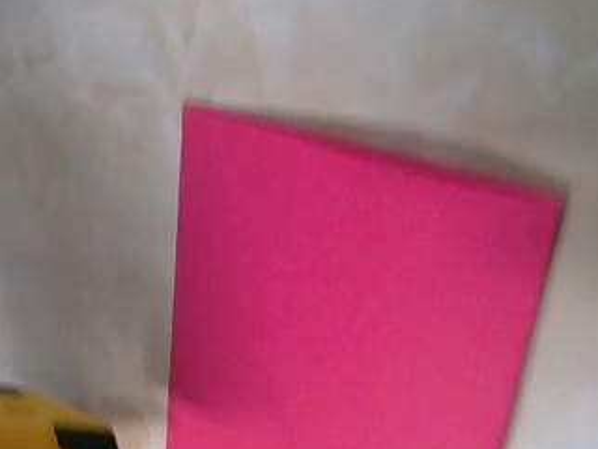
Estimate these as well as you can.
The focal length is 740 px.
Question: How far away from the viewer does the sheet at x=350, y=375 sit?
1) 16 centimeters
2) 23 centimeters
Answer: 1

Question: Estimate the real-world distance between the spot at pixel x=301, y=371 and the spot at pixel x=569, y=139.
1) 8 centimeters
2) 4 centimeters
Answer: 1

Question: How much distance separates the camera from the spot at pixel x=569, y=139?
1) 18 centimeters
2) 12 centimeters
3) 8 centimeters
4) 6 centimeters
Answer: 2

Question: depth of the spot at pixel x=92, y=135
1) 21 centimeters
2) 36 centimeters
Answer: 1

